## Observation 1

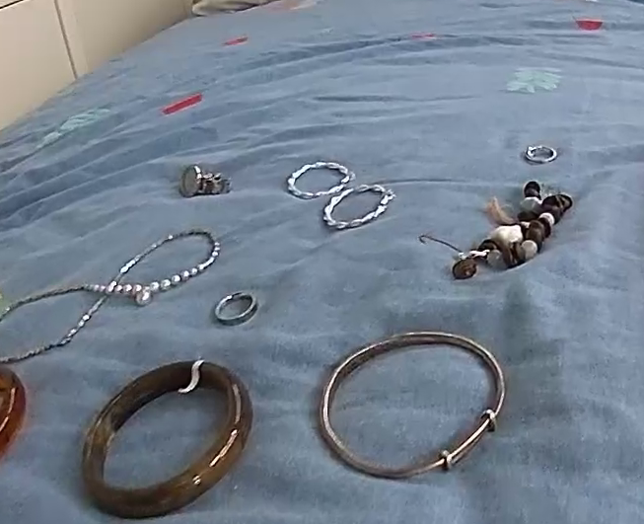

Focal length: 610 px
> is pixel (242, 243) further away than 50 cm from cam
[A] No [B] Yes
A
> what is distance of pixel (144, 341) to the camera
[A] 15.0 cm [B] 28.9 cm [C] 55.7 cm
B
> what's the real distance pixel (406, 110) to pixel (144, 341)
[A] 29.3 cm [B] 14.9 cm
A
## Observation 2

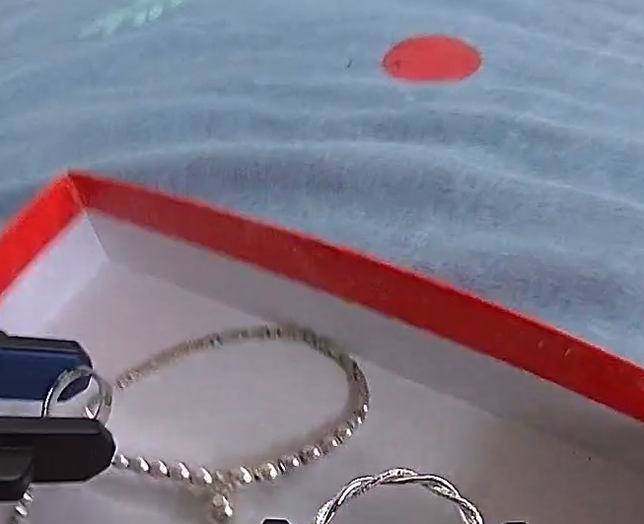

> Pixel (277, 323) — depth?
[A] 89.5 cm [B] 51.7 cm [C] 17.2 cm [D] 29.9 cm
C
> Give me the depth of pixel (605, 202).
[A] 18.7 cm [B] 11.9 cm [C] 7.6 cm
A
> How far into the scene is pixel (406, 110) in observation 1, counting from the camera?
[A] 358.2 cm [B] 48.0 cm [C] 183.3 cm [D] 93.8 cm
B
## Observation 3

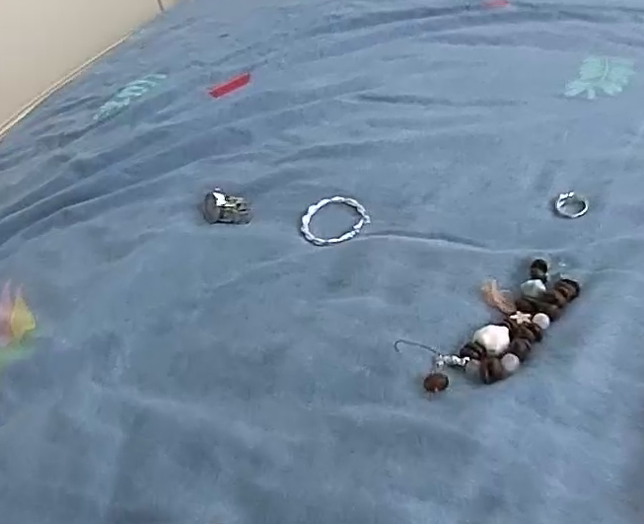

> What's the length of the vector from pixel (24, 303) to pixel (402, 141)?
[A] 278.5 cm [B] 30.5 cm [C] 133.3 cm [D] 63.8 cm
B
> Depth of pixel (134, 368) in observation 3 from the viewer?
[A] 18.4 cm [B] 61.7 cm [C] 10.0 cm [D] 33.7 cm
D
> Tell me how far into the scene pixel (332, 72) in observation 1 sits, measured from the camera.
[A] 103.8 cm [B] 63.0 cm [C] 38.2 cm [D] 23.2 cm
B
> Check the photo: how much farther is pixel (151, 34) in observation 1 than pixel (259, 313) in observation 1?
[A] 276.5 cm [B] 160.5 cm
B
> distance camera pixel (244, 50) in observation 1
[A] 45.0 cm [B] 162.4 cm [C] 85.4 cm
C
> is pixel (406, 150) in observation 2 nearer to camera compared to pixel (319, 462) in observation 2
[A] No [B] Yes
A
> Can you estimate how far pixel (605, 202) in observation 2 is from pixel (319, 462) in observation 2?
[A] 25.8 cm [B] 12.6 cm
B
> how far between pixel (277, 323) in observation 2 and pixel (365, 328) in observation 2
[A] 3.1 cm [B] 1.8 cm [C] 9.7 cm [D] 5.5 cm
A
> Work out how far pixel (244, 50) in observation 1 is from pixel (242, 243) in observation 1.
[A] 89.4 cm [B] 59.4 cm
B
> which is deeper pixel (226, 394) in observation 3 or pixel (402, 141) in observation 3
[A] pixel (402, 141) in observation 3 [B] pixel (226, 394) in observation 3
A
